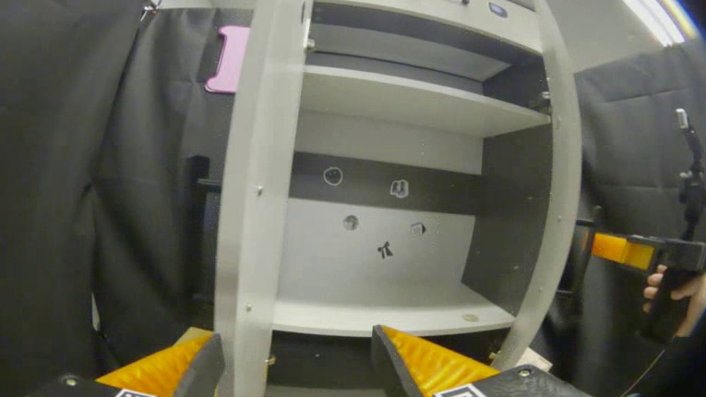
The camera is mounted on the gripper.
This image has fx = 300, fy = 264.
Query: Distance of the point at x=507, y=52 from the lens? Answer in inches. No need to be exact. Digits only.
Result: 20
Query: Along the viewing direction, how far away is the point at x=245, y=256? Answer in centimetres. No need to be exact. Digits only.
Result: 17
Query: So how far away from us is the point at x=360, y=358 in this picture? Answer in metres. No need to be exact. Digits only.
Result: 0.65
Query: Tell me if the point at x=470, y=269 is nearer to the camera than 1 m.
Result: Yes
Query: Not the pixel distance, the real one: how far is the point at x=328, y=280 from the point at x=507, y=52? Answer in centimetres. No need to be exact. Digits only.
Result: 75
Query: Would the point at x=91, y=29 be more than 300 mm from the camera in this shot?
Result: Yes
